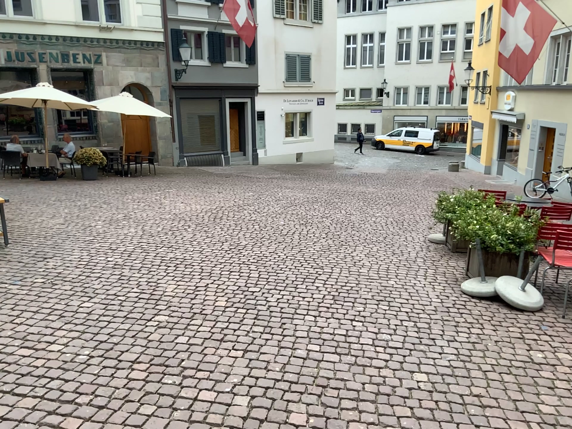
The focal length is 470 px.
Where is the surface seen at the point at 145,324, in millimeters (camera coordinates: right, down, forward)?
(-1049, 843, 3646)

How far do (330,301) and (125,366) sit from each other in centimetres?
201

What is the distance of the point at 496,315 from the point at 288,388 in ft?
7.77

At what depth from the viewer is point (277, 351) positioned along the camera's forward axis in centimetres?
331

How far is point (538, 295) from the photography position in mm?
4625

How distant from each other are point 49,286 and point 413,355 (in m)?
3.29

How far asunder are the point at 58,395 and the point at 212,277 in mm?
2365

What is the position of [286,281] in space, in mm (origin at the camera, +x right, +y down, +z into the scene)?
(49, 689, 4879)

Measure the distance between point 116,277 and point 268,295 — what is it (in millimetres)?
1572

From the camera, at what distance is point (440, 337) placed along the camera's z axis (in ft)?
12.2

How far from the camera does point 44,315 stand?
3.73 m

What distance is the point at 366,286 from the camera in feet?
16.0

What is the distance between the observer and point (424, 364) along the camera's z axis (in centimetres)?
325

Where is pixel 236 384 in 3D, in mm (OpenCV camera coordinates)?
(-267, 1019, 2842)

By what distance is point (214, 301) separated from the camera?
4207 mm

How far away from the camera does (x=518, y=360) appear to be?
11.1 feet

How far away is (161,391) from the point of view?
8.96ft
